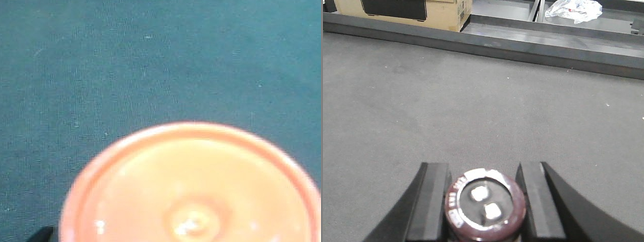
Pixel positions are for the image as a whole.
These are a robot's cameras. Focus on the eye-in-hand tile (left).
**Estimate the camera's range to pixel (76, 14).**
Approximately 69.7 centimeters.

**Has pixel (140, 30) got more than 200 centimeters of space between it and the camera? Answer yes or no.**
No.

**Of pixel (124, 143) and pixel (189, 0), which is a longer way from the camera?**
Pixel (189, 0).

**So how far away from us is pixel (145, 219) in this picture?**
Approximately 8.5 centimeters.

